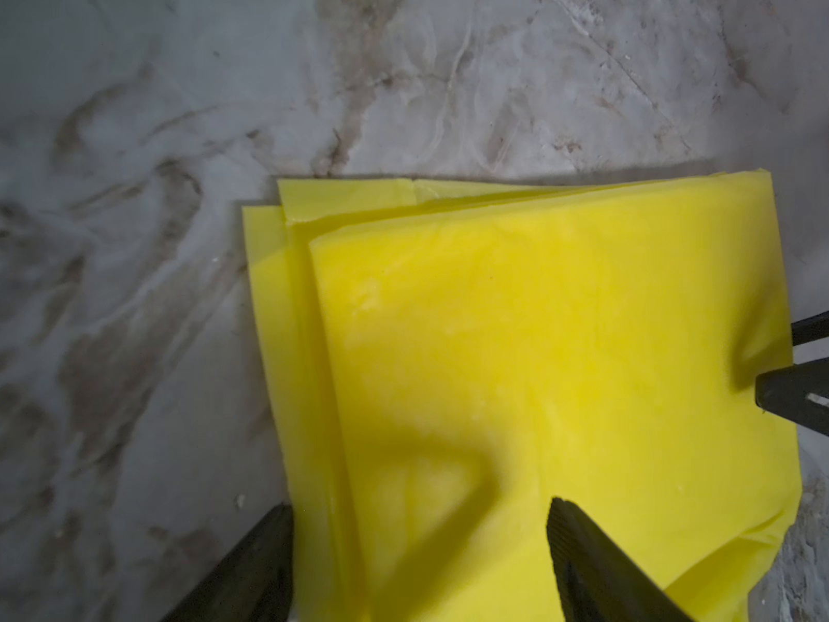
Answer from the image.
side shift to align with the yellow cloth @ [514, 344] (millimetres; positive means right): 29
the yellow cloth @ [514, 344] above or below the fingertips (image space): above
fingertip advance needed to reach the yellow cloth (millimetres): 35
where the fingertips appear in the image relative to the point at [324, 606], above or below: above
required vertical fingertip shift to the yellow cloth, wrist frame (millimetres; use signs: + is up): 31
